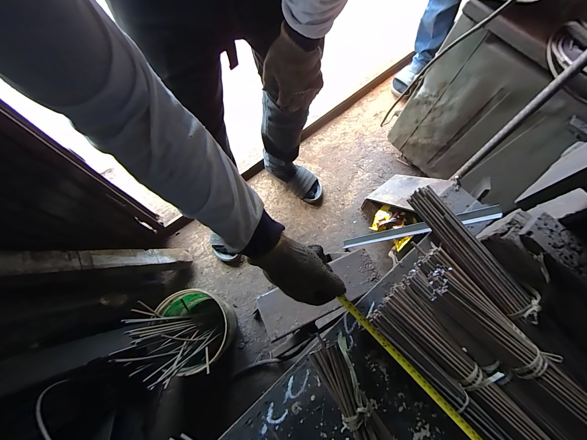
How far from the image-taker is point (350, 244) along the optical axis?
2.874 feet

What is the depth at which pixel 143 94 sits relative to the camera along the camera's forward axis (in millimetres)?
245

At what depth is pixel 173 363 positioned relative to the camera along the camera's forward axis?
22.69 inches

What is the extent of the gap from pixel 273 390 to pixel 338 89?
113.4cm

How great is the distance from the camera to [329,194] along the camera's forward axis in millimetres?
957

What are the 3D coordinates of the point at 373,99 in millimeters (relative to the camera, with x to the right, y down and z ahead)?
(366, -548, 1132)

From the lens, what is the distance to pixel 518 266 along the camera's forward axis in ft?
1.403

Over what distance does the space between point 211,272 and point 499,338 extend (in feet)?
2.462

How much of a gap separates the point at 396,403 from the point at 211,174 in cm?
44.2

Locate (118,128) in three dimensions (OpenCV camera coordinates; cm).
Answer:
(-16.6, -8.7, 23.5)

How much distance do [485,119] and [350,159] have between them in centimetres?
44.8

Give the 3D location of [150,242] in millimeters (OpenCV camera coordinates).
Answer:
(-480, 75, 831)

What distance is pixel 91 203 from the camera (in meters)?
0.607

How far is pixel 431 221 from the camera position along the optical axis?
0.466 meters

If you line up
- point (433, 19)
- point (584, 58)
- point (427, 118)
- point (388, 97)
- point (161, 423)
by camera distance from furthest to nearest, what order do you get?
1. point (388, 97)
2. point (433, 19)
3. point (427, 118)
4. point (161, 423)
5. point (584, 58)

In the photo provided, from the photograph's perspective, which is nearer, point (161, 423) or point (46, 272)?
point (46, 272)

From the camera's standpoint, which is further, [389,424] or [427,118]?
[427,118]

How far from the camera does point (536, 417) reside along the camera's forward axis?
0.366 meters

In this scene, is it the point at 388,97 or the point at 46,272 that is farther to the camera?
the point at 388,97

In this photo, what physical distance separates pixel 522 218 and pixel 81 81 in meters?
0.626

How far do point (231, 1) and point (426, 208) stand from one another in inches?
19.21

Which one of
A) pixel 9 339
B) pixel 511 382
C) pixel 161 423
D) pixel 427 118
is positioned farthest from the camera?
pixel 427 118

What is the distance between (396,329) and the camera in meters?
0.391
